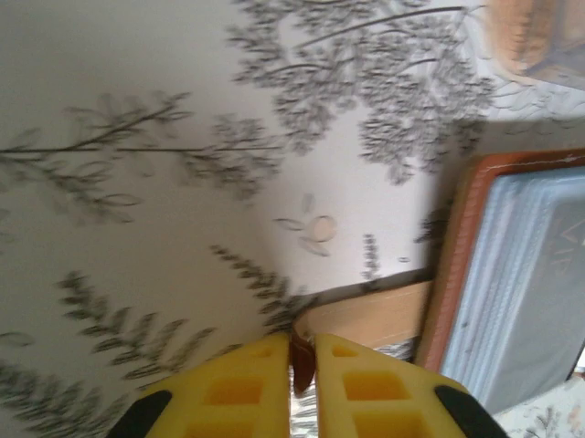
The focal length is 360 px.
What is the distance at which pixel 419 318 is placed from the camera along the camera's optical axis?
0.383 ft

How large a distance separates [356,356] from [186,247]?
0.152 ft

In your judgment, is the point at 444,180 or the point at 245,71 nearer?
the point at 245,71

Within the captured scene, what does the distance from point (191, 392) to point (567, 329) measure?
0.478 ft

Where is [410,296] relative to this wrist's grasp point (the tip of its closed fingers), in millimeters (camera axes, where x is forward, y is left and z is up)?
(17, -34, 10)

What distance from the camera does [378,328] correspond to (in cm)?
10.9

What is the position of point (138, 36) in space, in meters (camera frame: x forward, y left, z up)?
(0.061, 0.027, 0.032)

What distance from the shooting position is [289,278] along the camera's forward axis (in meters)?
0.09

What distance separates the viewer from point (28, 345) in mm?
68

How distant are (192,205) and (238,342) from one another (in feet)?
0.12

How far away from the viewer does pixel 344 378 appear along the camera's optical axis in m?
0.07

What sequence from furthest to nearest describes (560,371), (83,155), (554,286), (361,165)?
(560,371), (554,286), (361,165), (83,155)

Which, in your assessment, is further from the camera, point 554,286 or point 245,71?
point 554,286

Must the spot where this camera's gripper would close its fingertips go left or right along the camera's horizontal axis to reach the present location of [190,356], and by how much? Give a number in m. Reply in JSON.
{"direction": "left", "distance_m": 0.027}

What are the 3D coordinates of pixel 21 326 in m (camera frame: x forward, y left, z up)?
(0.067, 0.052, -0.020)

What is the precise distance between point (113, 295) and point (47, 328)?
1.3 cm

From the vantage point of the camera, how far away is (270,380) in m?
0.07

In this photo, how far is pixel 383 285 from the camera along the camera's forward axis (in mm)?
109

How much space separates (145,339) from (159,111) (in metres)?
0.05

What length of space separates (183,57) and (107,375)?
0.225ft

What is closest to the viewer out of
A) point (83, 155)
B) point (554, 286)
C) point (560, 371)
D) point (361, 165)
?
point (83, 155)

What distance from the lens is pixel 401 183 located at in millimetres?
100

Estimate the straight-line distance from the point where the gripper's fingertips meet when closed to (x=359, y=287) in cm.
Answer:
2.5

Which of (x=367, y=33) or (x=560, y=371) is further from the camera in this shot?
(x=560, y=371)

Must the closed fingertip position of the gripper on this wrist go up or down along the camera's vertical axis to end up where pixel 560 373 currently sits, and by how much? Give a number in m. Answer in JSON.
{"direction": "down", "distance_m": 0.033}

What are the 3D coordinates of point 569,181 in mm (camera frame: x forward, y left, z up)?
(105, -81, 11)

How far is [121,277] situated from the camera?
0.07m
